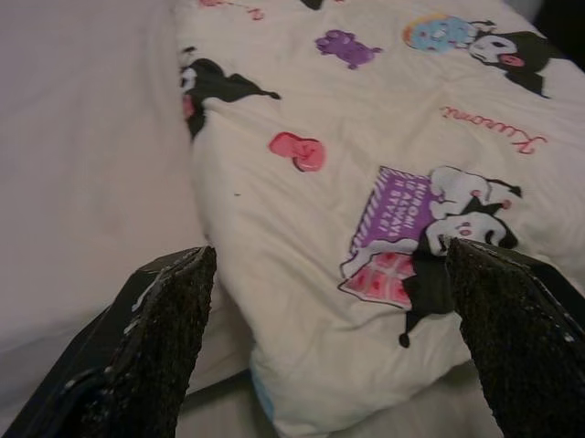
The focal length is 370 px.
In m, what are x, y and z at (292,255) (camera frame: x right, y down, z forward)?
(-0.003, 0.036, 0.389)

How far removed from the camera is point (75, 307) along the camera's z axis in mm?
433

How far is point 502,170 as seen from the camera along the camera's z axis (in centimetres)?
47.8

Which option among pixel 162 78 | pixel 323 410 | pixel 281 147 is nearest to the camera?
pixel 323 410

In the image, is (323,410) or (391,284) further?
(391,284)

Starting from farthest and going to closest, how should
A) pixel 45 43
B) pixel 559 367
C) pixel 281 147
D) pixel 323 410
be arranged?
pixel 45 43
pixel 281 147
pixel 323 410
pixel 559 367

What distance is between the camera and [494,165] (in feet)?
1.58

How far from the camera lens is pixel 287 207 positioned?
16.48 inches

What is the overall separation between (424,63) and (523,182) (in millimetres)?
291

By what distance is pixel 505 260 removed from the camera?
81 millimetres

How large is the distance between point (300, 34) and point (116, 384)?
2.370ft

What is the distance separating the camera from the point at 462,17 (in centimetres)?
74.1

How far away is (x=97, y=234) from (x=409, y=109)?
0.47 m

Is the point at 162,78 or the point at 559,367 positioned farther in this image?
the point at 162,78

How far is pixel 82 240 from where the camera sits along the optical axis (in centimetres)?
47.9

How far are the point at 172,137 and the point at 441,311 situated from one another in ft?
1.49

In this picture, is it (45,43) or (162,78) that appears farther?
(45,43)

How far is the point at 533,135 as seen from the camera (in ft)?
1.72

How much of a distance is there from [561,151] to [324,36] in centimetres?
42.8

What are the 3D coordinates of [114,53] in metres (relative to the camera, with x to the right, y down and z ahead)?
(-0.366, -0.340, 0.758)

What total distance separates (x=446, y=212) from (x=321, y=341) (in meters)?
0.20

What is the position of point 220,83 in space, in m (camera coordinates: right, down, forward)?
(-0.113, -0.209, 0.572)

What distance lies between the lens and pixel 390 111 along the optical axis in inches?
21.53
